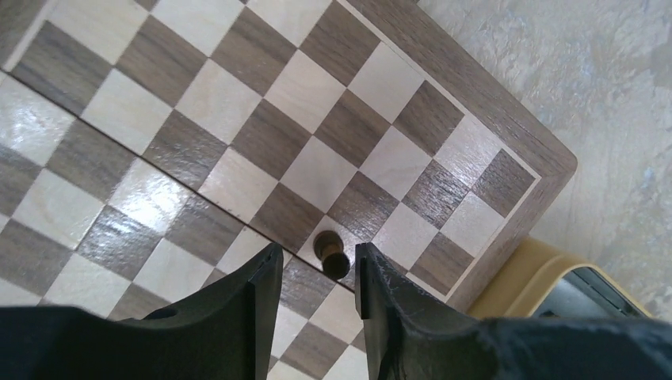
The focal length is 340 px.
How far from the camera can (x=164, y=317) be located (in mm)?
69

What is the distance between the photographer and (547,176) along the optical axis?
8.04 inches

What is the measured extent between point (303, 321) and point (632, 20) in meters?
0.283

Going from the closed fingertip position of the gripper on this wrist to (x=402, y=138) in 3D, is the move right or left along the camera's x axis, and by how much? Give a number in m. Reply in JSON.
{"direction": "right", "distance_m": 0.041}

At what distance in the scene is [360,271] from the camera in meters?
0.127

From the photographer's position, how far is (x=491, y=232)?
0.673 ft

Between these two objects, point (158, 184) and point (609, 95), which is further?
point (609, 95)

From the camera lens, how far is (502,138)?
195 mm

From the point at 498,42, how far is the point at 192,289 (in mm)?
230

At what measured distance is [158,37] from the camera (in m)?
0.155

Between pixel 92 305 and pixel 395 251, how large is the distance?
16.4 centimetres

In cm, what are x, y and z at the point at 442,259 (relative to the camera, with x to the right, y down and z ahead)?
(6.1, 3.9, 20.3)

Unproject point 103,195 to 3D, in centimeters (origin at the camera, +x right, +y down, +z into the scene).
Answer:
(-11.6, 0.1, 16.5)

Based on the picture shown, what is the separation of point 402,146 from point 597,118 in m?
0.151

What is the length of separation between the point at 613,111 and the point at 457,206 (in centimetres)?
14.0

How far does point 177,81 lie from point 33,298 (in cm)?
13.1

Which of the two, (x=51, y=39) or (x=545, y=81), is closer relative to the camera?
(x=51, y=39)

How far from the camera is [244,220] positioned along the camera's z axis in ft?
0.586

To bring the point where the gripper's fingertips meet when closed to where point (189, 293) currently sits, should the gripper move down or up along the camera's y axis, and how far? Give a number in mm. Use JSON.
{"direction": "down", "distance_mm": 29}

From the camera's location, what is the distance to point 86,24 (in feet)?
0.490

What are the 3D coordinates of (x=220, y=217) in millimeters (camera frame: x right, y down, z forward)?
(-62, 12, 176)

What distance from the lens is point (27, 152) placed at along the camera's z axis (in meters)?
0.156

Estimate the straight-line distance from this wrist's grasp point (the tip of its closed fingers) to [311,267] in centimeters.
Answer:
4.5

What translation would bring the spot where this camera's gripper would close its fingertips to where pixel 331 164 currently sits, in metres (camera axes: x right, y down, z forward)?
(0.003, -0.040, 0.032)
